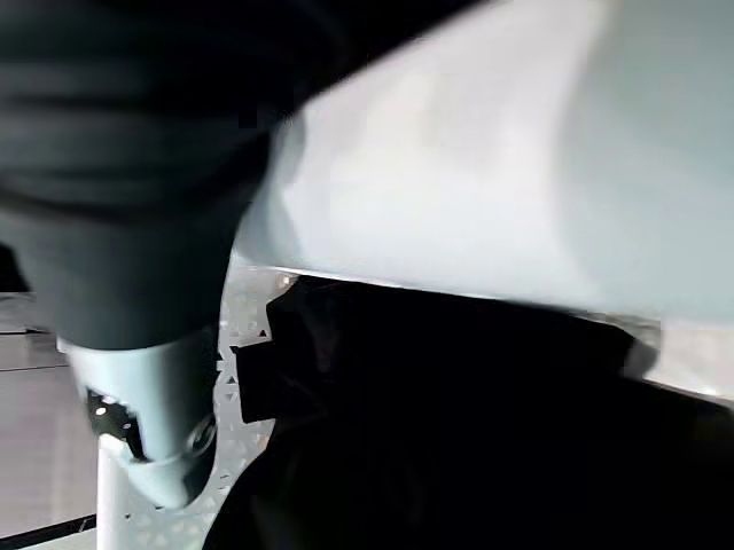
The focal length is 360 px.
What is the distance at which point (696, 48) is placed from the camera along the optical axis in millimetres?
30

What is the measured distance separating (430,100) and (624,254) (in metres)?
0.025

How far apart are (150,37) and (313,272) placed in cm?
4.2

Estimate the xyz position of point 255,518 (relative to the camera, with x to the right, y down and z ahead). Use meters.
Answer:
(-0.026, 0.062, 0.099)

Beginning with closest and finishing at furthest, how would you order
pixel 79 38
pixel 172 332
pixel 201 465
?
pixel 79 38, pixel 172 332, pixel 201 465

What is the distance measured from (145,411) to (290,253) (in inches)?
1.49

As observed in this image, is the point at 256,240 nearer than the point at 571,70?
No

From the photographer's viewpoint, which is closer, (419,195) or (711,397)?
(419,195)

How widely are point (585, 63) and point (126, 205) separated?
0.161 ft

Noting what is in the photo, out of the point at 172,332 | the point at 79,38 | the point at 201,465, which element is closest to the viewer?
the point at 79,38

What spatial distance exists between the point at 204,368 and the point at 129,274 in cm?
2.6

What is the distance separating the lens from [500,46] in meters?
0.038

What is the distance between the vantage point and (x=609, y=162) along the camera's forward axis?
0.035 meters

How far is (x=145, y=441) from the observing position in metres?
0.068

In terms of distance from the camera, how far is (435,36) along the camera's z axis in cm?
4.1

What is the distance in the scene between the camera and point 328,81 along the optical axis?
0.044m

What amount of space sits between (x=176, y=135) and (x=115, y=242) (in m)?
0.016

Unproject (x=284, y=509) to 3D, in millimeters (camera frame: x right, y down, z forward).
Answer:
(-18, 59, 99)

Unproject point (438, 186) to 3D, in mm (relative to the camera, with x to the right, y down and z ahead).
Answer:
(10, -12, 41)

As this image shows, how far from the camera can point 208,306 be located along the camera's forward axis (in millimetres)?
59

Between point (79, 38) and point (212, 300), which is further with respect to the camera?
point (212, 300)

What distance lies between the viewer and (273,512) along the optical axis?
0.099m

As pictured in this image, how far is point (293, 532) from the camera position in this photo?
0.323 feet
